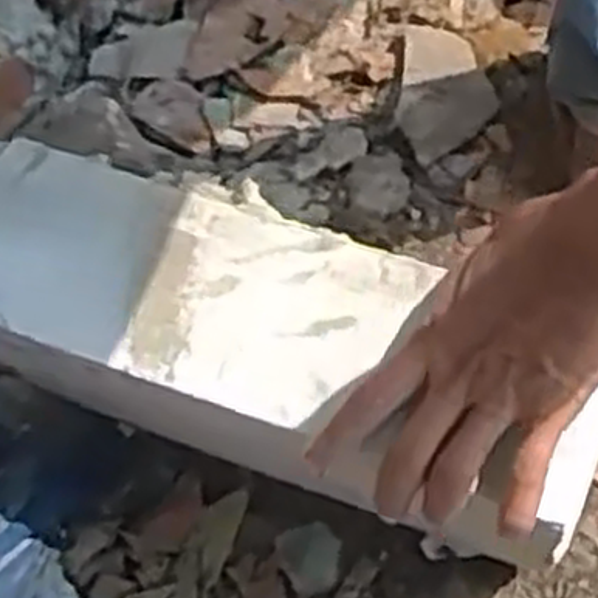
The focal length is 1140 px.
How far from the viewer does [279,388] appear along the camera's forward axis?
0.55m

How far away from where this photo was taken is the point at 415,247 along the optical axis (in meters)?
0.80

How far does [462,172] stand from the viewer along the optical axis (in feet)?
2.69

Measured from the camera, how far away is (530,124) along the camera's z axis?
2.729 ft

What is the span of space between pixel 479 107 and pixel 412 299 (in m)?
0.34

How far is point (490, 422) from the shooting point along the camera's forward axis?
0.50 meters

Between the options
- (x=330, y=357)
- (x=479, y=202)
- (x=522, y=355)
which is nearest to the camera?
(x=522, y=355)

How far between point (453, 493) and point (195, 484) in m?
0.26

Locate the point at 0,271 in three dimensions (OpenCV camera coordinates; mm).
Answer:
(-150, -13, 599)

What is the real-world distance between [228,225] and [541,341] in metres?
0.18

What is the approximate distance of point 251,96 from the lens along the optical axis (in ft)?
2.88

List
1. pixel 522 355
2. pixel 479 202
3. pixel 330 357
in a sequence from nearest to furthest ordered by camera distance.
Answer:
pixel 522 355
pixel 330 357
pixel 479 202

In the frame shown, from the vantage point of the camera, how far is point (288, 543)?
712mm

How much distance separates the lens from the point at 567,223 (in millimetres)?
472

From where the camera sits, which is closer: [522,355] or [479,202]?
[522,355]

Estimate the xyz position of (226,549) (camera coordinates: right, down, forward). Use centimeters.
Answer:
(-4.5, 15.8, 71.4)

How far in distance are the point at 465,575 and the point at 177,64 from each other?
0.45 metres

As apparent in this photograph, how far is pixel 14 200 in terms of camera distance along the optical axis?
61.2 cm

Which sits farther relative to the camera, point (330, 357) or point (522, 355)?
point (330, 357)

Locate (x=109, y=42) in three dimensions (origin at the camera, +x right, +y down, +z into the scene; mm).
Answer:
(-144, -195, 916)

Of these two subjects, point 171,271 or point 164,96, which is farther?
point 164,96

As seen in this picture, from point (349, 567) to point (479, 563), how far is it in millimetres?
81

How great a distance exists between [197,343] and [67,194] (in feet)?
0.37
